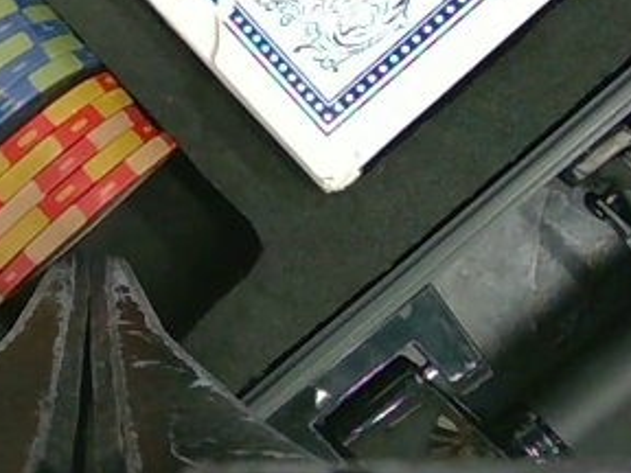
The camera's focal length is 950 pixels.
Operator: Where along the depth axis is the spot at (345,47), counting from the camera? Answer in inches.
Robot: 5.5 inches
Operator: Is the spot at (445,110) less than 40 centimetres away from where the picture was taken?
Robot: yes
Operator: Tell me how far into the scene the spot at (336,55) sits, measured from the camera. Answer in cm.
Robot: 14.1 centimetres
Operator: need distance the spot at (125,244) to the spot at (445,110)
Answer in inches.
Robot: 2.2 inches
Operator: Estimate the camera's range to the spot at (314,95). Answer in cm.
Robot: 14.0 centimetres
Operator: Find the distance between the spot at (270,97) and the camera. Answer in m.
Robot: 0.140 metres
